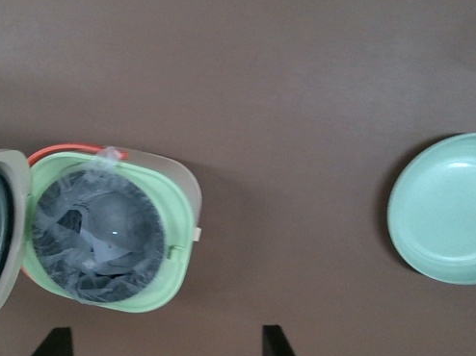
How far should the hand move laterally to line up with the cooker near column 108, row 232 (m)? Round it. Tell me briefly.
Answer: I'd say 0.07 meters to the left.
how far forward must the claw go to be level with the cooker near column 108, row 232
I need it in m. Round it. Tell me briefly.
Answer: About 0.21 meters along the axis.
